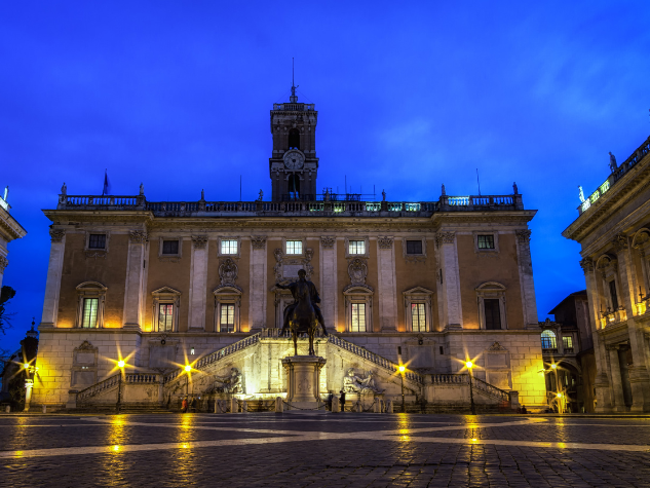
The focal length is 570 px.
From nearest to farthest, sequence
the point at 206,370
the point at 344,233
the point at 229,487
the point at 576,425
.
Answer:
the point at 229,487
the point at 576,425
the point at 206,370
the point at 344,233

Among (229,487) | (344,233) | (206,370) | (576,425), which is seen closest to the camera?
(229,487)

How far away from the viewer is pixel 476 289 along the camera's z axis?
43802mm

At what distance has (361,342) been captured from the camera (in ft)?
139

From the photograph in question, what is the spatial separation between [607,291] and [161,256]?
3187cm

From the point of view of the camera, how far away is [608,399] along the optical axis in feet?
119

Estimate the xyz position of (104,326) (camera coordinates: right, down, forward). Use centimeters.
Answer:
(-1647, 613, 4095)

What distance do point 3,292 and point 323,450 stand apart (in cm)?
6643

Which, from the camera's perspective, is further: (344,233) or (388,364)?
(344,233)

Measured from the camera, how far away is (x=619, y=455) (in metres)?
7.72

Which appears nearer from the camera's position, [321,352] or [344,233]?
[321,352]

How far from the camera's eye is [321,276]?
44257mm

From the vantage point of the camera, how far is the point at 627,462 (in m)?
6.87

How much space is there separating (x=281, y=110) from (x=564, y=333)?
37.9m

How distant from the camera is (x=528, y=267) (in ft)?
147

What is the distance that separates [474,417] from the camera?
906 inches

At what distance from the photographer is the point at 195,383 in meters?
34.0

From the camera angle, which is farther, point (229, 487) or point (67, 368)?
point (67, 368)

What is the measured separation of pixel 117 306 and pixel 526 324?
101 ft

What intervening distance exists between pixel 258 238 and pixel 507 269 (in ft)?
64.0

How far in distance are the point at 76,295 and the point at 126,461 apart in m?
38.9

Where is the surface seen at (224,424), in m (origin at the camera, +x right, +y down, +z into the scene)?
(-2.80, 5.02, 15.36)

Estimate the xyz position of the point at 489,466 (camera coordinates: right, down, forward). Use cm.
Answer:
(184, 251, 639)
